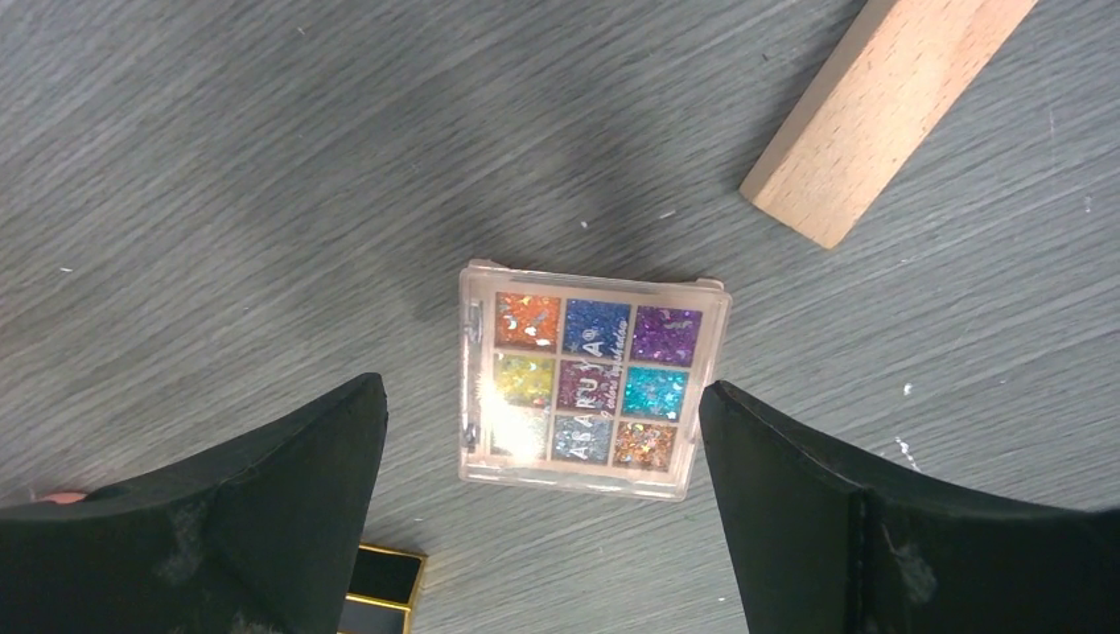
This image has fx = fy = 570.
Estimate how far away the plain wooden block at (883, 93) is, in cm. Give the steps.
Physical size ≈ 2.7 cm
Endpoints: (833, 52), (929, 131)
Apparent size = √((929 − 833)² + (131 − 52)²) = 124 px
Depth = focal length × physical size / apparent size = 570 × 2.7 / 124 = 12.4 cm
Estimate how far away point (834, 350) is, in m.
0.164
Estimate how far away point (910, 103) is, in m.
0.121
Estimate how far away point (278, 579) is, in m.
0.091
